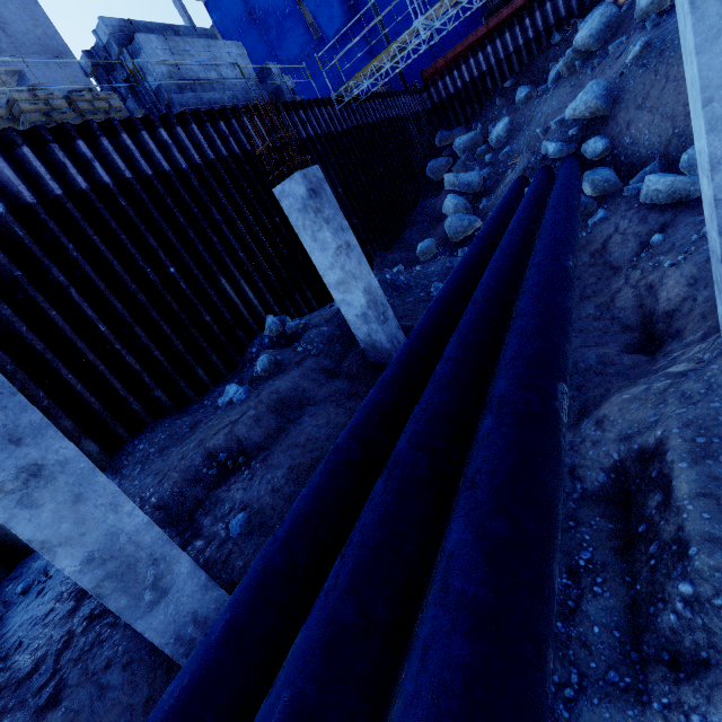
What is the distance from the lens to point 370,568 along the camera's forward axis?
7.89ft

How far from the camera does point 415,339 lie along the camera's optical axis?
5262 mm

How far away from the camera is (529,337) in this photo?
379cm

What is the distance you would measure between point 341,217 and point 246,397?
3.75 meters

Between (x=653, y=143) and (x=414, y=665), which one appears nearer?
(x=414, y=665)

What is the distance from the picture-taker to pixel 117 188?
25.3ft

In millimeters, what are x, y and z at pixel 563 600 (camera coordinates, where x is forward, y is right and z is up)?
(3400, 1907, -2258)

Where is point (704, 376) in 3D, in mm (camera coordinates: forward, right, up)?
(4094, 3895, -173)

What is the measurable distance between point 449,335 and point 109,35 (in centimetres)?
1201

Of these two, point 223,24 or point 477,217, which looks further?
point 223,24

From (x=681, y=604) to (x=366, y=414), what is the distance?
3019 mm

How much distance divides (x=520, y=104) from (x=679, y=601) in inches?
886

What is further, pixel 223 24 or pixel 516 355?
pixel 223 24

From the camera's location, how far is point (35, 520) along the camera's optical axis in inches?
104

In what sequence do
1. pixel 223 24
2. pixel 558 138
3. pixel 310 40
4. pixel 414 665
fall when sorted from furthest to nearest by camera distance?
pixel 223 24 → pixel 310 40 → pixel 558 138 → pixel 414 665

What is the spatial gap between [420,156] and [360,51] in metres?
14.5

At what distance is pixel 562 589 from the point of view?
3.48 m

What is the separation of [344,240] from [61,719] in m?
6.62

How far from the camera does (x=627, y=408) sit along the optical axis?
4594 millimetres

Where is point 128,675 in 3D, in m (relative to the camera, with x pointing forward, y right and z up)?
(3.67, -2.37, -3.20)

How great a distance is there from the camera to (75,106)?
27.5 feet

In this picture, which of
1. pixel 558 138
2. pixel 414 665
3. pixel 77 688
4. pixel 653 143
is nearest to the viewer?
pixel 414 665

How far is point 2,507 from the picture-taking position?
2525mm
